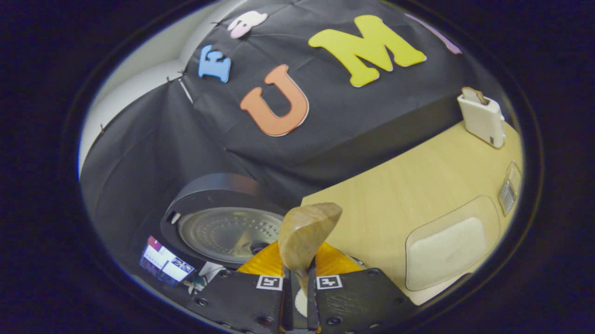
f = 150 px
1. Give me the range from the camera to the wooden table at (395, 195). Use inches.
Maybe 16.4 inches.
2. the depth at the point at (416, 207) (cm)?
Depth: 32.3 centimeters.
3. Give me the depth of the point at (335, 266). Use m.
0.080 meters, roughly.
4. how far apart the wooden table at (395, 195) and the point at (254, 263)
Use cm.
Estimated: 48.4 centimeters.
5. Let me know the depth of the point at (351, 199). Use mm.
About 565 millimeters from the camera.
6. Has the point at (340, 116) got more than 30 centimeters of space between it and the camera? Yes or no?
yes
